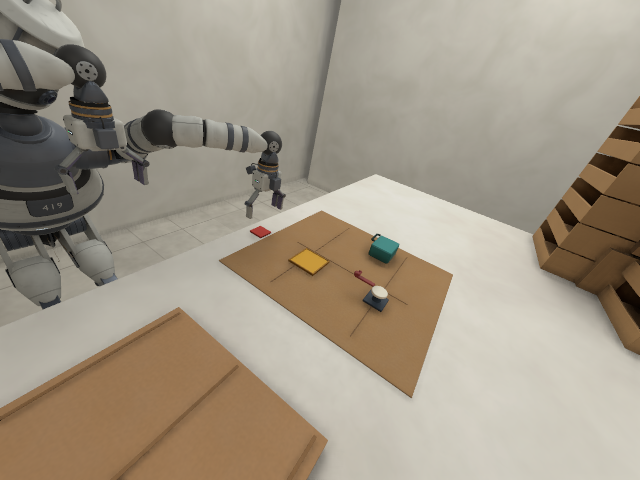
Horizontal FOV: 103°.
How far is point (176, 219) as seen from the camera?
2.199 metres

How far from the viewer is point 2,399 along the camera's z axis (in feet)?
1.298

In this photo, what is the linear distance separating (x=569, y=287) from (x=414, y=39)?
240.9cm

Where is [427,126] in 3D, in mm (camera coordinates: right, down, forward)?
(1060, -1119, 2535)

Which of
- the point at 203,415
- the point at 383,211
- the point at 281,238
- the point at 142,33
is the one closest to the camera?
the point at 203,415

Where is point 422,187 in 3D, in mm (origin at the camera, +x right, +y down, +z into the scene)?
(1101, -564, 2761)

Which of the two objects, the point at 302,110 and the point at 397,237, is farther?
the point at 302,110

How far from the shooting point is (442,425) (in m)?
0.497

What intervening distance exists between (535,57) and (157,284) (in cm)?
288.6

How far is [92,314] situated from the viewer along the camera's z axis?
540 millimetres

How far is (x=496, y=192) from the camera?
2.416 m

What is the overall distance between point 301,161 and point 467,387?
3269 mm

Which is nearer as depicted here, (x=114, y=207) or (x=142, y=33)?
(x=142, y=33)

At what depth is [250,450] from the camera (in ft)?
1.258

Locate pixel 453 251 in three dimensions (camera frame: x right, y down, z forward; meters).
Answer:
(0.579, 0.050, 1.115)

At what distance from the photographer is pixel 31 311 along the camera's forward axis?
1.282 meters

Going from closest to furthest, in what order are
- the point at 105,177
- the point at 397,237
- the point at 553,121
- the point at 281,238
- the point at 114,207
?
1. the point at 281,238
2. the point at 397,237
3. the point at 105,177
4. the point at 114,207
5. the point at 553,121

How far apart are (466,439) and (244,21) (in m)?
2.719

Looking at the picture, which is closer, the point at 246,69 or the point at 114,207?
the point at 114,207

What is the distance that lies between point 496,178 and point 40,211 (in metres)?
2.965

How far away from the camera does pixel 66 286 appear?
1440 mm

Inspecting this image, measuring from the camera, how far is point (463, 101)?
2.312 metres

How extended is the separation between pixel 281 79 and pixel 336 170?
1.162 meters
